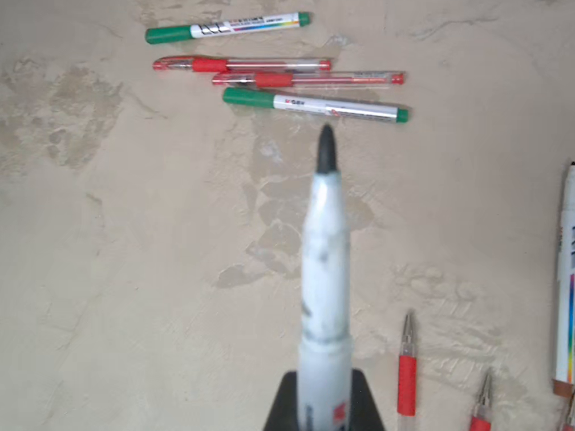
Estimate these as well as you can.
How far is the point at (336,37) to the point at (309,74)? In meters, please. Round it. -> ~0.04 m
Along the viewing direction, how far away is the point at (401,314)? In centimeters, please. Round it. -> Roughly 25 cm.
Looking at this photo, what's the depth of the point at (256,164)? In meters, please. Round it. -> The camera is 0.29 m from the point at (256,164).
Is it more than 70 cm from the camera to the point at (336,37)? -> no
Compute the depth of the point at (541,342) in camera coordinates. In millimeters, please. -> Approximately 223 mm.
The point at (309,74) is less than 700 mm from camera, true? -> yes
